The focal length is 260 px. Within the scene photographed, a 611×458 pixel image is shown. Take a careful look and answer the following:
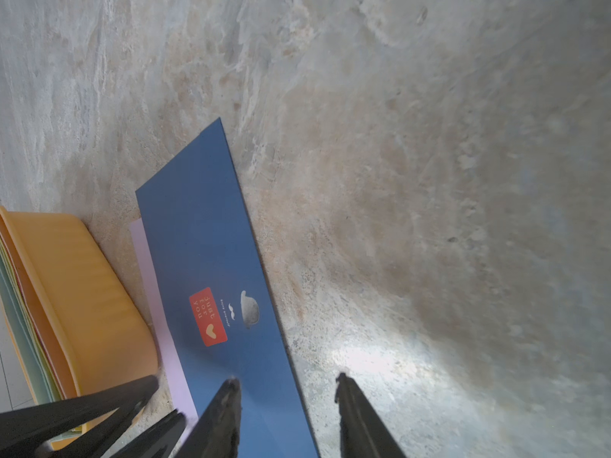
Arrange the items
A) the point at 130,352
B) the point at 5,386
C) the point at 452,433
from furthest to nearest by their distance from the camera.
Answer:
the point at 5,386, the point at 130,352, the point at 452,433

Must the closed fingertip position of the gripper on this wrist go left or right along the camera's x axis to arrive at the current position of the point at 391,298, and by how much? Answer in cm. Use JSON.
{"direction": "right", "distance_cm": 4.5}

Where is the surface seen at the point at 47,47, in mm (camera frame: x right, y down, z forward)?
(-302, -198, 288)

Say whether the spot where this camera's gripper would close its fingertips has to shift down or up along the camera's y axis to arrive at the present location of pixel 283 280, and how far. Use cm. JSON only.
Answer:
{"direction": "up", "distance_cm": 2.6}

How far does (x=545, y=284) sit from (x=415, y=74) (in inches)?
3.35

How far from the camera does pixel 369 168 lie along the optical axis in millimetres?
119

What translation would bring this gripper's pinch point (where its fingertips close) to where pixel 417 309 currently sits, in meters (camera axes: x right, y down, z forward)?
(0.054, -0.022, 0.022)

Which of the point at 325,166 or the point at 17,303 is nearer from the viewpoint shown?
the point at 325,166

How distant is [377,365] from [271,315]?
2.55 inches

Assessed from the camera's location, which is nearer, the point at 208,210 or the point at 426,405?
the point at 426,405

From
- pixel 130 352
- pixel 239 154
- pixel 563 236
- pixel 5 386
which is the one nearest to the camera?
pixel 563 236

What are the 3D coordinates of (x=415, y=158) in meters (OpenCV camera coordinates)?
(0.044, -0.026, 0.110)

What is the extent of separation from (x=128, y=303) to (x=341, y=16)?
27.3cm

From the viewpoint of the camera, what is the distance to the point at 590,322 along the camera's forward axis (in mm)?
89

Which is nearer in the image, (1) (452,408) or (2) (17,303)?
(1) (452,408)

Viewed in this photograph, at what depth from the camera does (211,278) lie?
0.592 feet

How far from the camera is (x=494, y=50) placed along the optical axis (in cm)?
9.6

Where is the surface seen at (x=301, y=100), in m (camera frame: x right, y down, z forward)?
(-0.003, -0.060, 0.133)

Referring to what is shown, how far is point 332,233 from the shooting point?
13.1 cm

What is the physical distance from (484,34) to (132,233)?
0.271 meters

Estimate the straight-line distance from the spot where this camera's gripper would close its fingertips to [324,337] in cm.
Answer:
4.9

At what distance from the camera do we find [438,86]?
0.342 ft

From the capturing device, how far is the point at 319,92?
12.8 centimetres

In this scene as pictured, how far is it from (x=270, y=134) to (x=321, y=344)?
112 millimetres

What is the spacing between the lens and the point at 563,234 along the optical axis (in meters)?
0.091

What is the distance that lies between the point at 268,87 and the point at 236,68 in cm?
2.7

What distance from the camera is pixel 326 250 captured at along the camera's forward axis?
0.438ft
